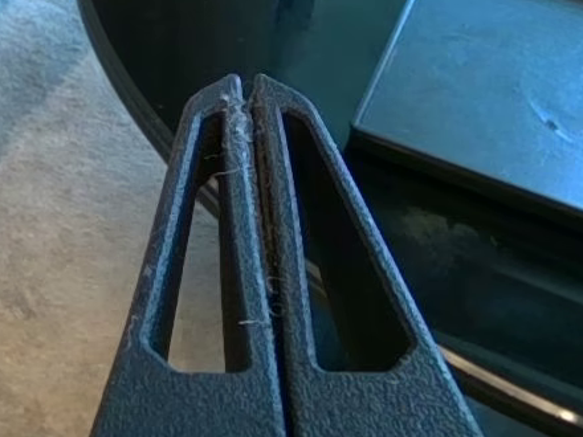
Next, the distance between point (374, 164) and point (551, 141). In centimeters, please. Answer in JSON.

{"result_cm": 11.7}

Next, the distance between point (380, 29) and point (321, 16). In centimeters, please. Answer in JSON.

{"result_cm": 4.2}

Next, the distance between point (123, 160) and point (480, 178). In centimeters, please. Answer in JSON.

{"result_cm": 65.1}

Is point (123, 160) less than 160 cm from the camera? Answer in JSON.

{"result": true}

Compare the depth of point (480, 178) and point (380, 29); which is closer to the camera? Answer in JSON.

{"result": "point (480, 178)"}

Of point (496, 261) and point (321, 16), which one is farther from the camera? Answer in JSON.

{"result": "point (321, 16)"}

